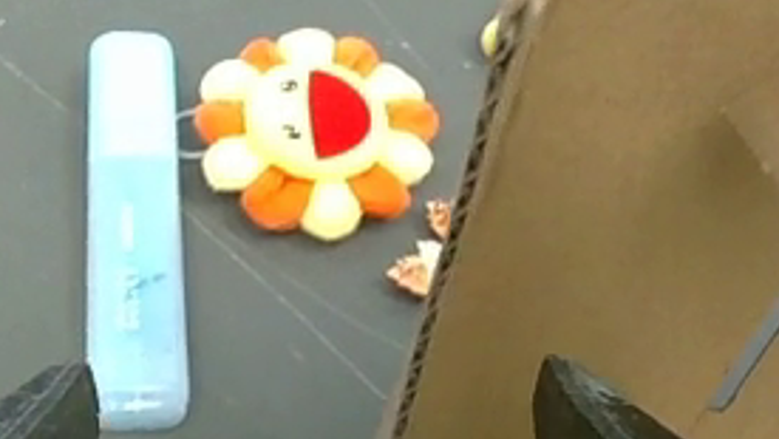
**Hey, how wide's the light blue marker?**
~2.2 centimeters.

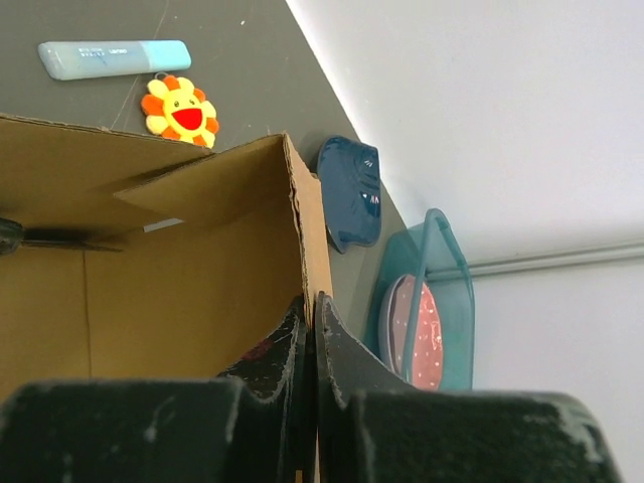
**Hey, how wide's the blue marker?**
~2.5 centimeters.

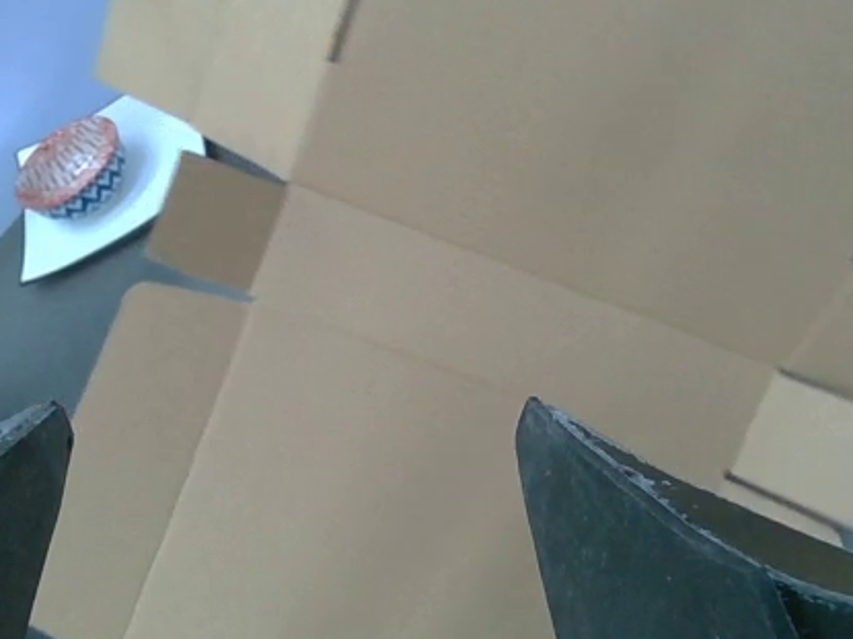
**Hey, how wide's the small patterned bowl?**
~11.3 centimeters.

